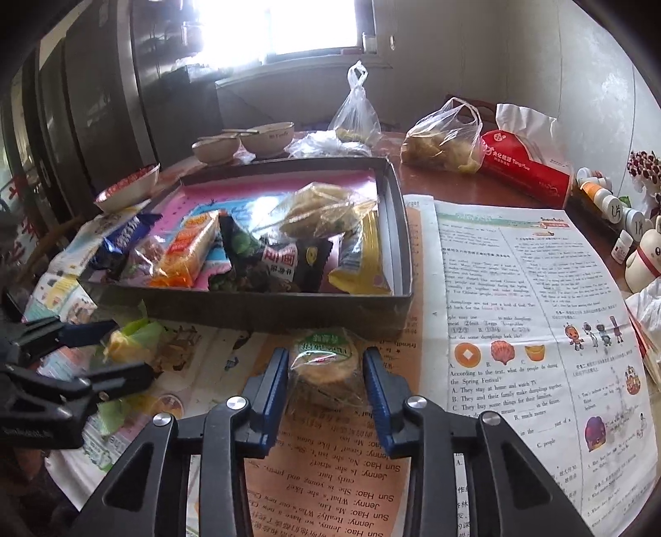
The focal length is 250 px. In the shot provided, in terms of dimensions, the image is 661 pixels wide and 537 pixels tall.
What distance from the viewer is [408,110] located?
98.5 cm

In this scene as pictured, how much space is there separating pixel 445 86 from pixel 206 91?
118.8 cm

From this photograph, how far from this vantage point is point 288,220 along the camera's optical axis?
0.149 m

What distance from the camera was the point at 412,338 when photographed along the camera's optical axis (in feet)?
0.484

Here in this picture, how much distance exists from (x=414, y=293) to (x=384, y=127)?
3.760 ft

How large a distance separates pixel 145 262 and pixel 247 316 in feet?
0.375

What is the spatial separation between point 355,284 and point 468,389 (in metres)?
0.091

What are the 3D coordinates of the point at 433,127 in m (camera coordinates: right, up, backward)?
(0.173, 0.267, -0.328)

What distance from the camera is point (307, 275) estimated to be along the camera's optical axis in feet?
0.460

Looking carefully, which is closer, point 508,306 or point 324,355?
point 324,355

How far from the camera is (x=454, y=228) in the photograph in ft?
0.748

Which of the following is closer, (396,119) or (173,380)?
(173,380)

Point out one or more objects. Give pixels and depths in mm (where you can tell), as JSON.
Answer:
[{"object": "newspaper", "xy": [516, 289], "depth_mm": 167}, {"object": "round cake", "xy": [324, 364], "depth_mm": 110}, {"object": "gray tray", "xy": [396, 231]}]

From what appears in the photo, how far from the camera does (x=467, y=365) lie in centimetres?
13.1

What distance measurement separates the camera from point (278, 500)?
0.088 metres

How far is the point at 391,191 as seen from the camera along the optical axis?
0.231m

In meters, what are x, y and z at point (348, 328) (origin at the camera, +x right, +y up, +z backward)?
(0.011, -0.021, -0.138)

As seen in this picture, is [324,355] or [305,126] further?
[305,126]
